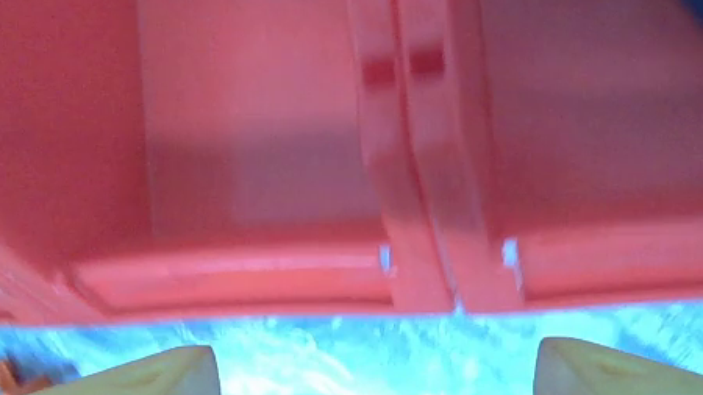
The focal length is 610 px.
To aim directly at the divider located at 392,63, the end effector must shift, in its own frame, up.
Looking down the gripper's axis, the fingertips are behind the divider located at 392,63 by 5.1 centimeters.
